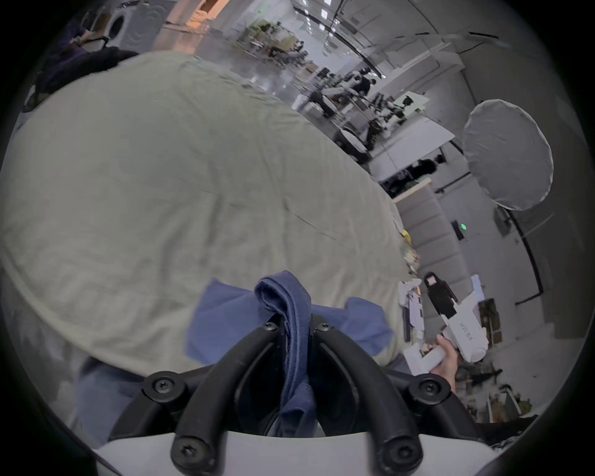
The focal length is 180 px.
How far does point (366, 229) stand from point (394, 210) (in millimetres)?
711

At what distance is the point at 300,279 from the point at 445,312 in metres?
0.32

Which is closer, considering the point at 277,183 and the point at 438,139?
the point at 277,183

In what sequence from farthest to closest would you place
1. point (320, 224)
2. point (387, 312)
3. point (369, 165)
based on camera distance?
1. point (369, 165)
2. point (387, 312)
3. point (320, 224)

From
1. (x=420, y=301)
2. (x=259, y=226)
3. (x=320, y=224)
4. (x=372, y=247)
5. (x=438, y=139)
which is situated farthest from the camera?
(x=438, y=139)

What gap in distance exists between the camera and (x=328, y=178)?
0.66 m

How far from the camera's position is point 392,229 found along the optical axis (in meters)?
0.96

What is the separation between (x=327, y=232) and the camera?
489mm

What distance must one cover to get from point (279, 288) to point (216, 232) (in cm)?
21.2

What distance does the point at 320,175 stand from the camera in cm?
62.8

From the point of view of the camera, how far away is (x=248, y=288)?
27.3cm

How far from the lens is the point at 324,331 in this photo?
0.08 metres

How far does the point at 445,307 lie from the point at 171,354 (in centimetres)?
48.1

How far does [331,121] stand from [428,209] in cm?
337.9

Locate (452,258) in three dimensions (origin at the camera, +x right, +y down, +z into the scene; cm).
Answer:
(95.0, 12.0, 80.9)

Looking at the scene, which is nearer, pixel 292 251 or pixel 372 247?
pixel 292 251

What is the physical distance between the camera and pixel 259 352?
6.7 centimetres

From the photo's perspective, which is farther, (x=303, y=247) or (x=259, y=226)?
(x=303, y=247)

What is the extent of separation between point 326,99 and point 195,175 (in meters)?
4.04

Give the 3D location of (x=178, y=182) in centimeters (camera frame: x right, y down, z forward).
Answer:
(-21.3, -10.0, 25.8)

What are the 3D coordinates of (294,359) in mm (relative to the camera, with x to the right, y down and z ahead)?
(-2, 66, 81)

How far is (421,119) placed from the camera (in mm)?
2512

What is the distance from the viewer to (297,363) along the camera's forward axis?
81 mm
